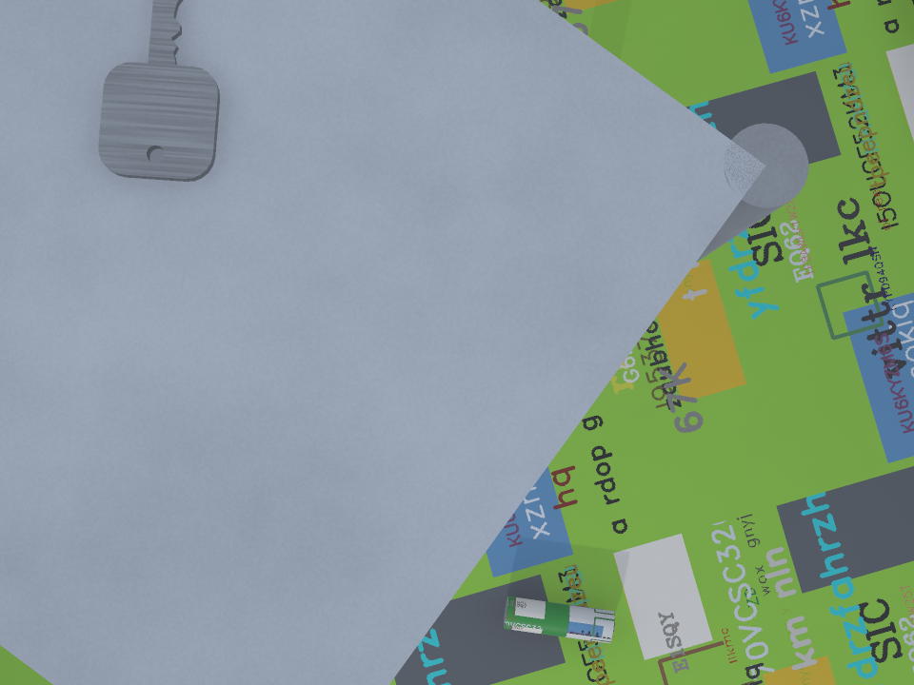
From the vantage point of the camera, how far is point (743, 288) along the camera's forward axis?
936 mm

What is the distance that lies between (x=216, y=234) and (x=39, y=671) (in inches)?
4.18

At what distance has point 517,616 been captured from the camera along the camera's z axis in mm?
897

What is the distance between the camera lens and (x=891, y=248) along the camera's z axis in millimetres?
940

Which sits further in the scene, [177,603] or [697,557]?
[697,557]

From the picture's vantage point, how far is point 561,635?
901mm

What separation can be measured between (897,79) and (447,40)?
0.701m

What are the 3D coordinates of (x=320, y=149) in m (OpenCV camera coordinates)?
(-0.032, -0.045, 0.323)

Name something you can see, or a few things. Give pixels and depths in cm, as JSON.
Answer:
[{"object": "battery", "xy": [559, 619], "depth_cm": 89.7}]

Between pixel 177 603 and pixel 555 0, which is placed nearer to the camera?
pixel 177 603

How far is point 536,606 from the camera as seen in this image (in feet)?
2.954

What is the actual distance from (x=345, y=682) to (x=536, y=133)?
133mm

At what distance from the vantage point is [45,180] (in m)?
0.321

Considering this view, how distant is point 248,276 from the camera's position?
1.050 feet

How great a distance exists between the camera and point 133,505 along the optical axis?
31.6 cm

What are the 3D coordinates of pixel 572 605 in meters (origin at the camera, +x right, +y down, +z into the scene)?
(0.075, 0.171, 0.908)

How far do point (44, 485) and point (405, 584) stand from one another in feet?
0.278
